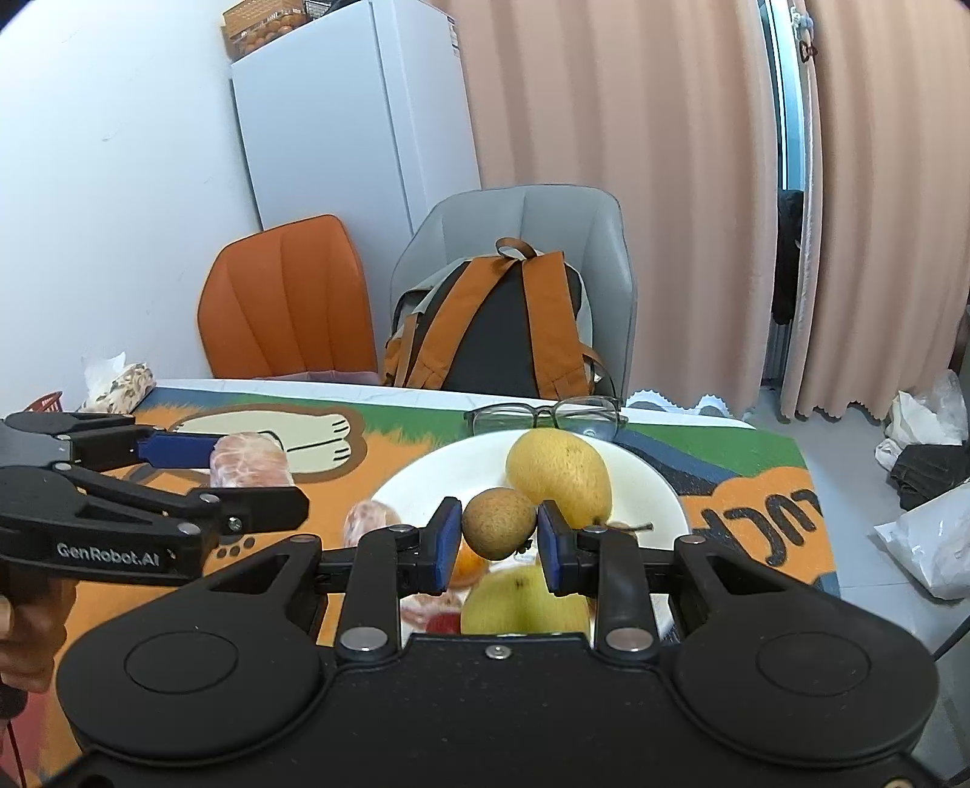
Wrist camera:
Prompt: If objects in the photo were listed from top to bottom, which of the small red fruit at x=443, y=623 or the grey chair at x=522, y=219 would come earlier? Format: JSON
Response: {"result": "the grey chair"}

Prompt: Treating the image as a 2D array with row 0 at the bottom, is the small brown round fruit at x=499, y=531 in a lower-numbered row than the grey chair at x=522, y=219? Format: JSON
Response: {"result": "yes"}

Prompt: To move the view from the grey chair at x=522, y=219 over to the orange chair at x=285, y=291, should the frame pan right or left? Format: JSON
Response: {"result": "left"}

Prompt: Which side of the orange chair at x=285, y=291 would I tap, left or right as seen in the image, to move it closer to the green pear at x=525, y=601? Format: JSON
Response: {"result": "left"}

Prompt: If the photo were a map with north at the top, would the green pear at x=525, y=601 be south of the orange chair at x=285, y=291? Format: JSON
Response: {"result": "yes"}

